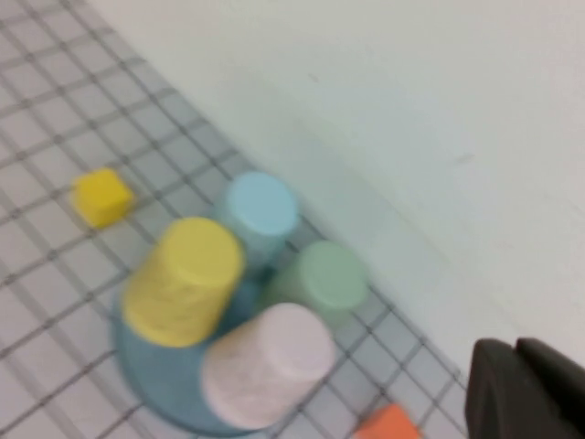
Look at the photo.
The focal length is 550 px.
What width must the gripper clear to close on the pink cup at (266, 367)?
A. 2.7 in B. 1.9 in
A
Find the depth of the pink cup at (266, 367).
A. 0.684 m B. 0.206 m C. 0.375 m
C
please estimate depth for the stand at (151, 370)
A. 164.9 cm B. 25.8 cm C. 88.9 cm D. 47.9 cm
D
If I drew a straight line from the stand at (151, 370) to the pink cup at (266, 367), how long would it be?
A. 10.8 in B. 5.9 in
B
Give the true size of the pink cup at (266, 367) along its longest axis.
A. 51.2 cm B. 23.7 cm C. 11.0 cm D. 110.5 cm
C
